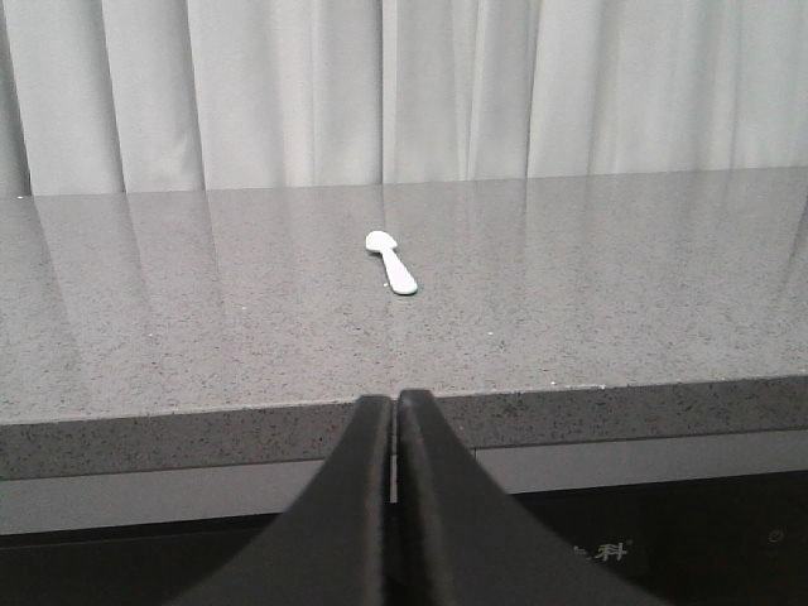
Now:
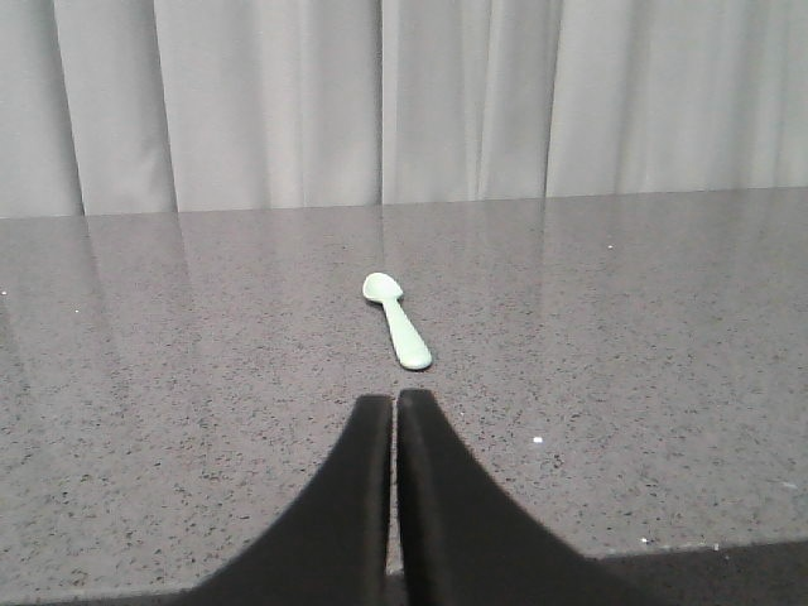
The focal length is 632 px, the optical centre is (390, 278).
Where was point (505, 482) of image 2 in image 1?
[463, 355]
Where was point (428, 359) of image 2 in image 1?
[415, 288]
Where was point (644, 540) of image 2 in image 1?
[553, 383]
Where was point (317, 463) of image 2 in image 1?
[331, 346]
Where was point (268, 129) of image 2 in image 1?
[284, 118]
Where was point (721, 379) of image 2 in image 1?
[636, 299]
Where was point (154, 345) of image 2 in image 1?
[202, 281]
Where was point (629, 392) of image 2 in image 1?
[564, 306]
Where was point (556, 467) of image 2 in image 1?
[500, 347]
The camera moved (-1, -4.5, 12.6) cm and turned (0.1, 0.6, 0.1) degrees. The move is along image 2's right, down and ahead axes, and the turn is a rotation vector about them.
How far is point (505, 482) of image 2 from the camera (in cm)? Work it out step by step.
Match in image 1: (463, 355)
Lens distortion: small
Corrected for the turn = (463, 355) rotated by (-0.1, -0.6, -0.1) degrees = (456, 356)
Shift in y = 356 - 482 = -126 px
Pixels from centre = 356 - 278 = 78 px
Depth = (focal length × move down - pixels from centre × move ahead) / shift = (632 × (-4.5) - 78 × 12.6) / (-126) = (-2844 - 982.8) / (-126) = -3826.8 / (-126) = 30.4 cm
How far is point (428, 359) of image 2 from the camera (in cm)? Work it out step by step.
Match in image 1: (415, 288)
Lens distortion: small
Corrected for the turn = (415, 288) rotated by (-0.1, -0.6, -0.1) degrees = (408, 289)
Shift in y = 289 - 359 = -70 px
Pixels from centre = 289 - 278 = 11 px
Depth = (focal length × move down - pixels from centre × move ahead) / shift = (632 × (-4.5) - 11 × 12.6) / (-70) = (-2844 - 138.6) / (-70) = -2982.6 / (-70) = 42.6 cm
